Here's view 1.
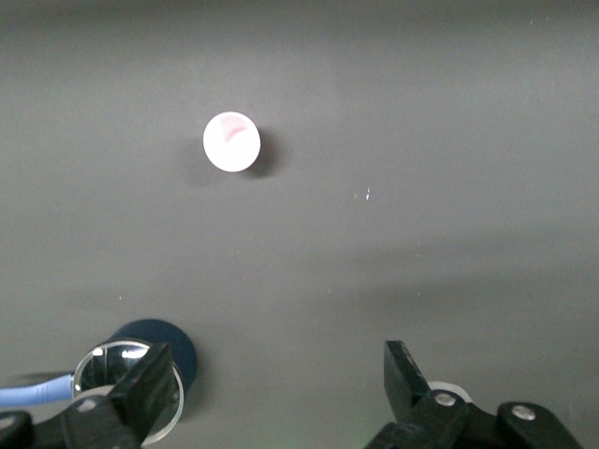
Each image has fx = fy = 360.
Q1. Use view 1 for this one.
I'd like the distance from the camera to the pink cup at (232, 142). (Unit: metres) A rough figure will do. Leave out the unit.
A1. 0.53

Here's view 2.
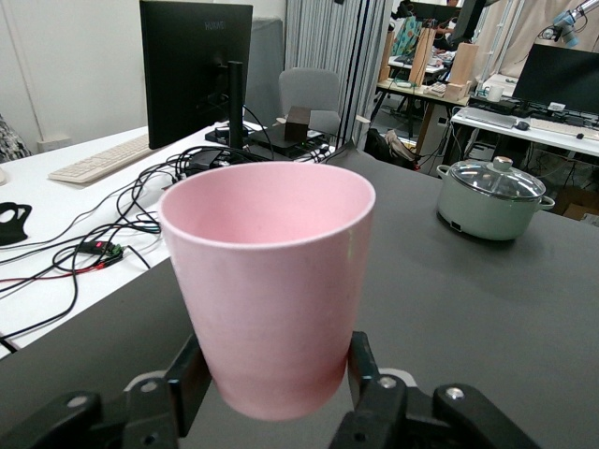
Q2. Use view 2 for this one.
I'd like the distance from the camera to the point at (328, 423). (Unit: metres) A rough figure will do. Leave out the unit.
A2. 0.50

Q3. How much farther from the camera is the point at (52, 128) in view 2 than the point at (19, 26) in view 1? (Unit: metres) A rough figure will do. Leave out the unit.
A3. 1.51

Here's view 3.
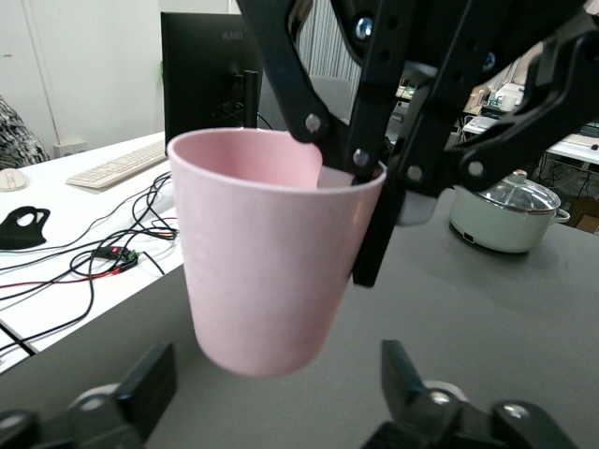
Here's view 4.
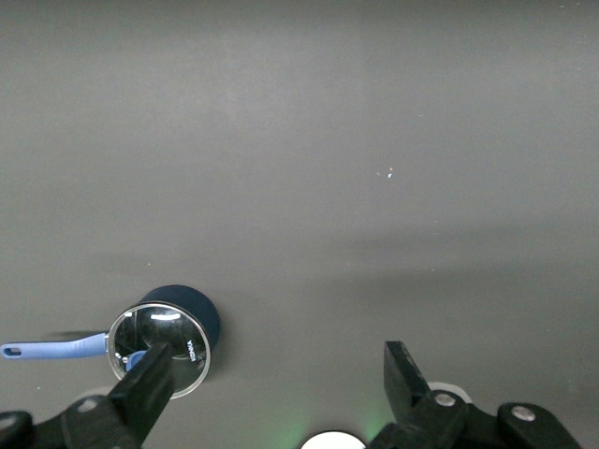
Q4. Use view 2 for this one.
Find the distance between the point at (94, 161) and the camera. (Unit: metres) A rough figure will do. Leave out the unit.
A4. 1.09

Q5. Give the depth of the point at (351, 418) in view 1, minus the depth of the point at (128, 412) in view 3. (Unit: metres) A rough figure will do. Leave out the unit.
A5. 0.53

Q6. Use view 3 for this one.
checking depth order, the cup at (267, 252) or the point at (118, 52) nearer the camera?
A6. cup at (267, 252)

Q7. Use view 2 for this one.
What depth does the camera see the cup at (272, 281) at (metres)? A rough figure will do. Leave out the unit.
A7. 0.09

